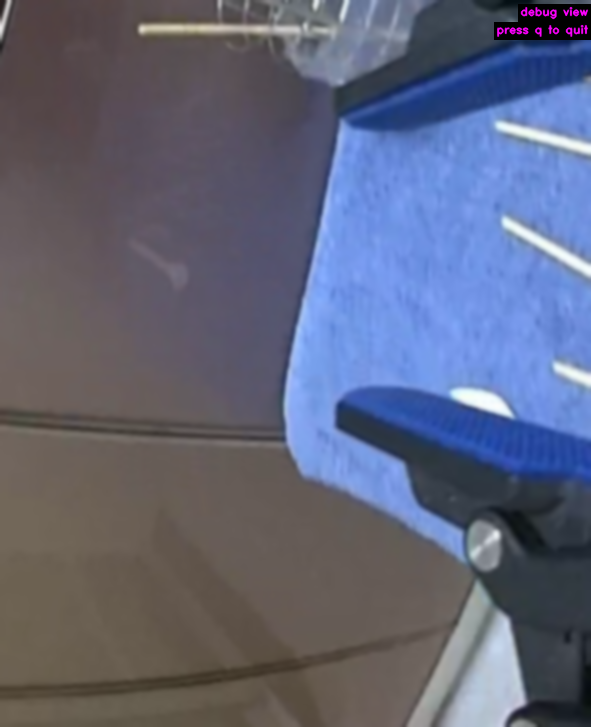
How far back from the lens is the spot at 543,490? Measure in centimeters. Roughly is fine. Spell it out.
eight centimetres
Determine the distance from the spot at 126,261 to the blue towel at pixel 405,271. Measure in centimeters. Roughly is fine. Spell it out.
eighteen centimetres
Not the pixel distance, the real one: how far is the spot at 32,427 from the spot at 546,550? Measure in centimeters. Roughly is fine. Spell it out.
forty-two centimetres
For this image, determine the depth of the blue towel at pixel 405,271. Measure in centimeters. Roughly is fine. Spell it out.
forty-four centimetres
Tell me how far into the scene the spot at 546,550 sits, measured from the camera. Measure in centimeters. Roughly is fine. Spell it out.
eight centimetres
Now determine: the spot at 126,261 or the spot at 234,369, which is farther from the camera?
the spot at 234,369
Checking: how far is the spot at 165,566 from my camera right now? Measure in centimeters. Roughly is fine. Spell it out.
fifty-five centimetres
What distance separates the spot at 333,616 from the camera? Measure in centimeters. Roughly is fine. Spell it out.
sixty-eight centimetres
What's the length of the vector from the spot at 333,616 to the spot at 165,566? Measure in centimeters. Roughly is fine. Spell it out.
twenty-two centimetres
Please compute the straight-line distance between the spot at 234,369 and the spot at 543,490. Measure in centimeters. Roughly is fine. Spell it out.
forty-five centimetres
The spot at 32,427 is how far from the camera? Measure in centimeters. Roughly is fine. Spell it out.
forty-five centimetres
